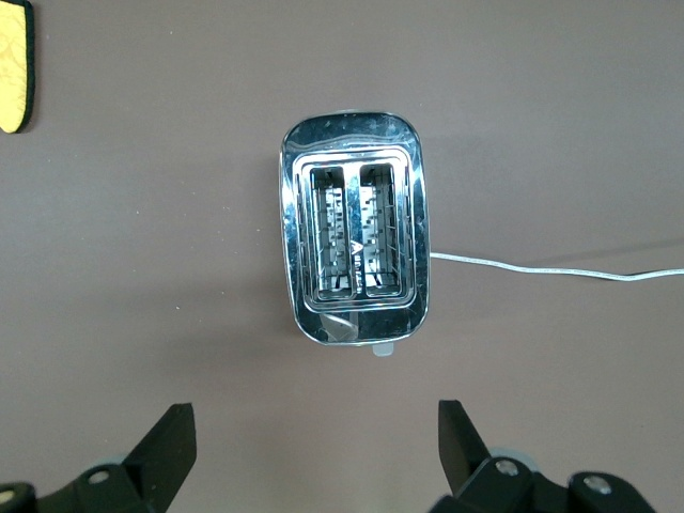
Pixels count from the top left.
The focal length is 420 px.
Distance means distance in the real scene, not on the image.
* **spatial distance the point at (592, 345) to the point at (658, 244):** 181 mm
* **the point at (356, 156) vs the point at (30, 447) farther:** the point at (30, 447)
* **camera range to the point at (189, 203):** 609 mm
* **nearer the camera, the point at (592, 345) or the point at (385, 150):** the point at (385, 150)
* **measured distance the point at (356, 156) to the point at (30, 447):** 684 mm
